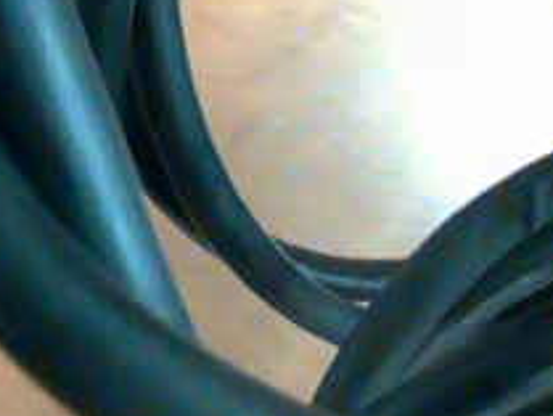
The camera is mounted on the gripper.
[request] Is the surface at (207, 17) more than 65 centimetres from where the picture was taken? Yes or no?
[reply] No
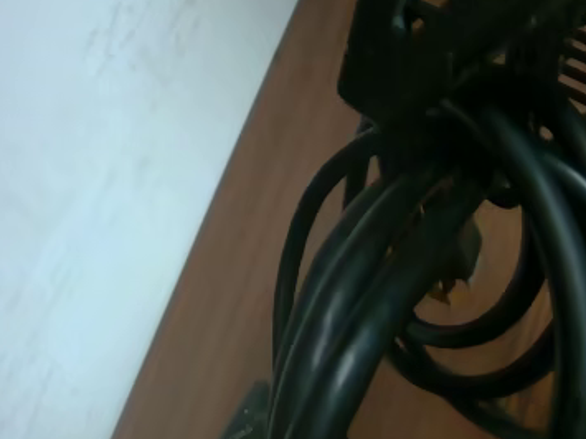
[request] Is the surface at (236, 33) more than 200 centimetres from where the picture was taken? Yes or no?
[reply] No
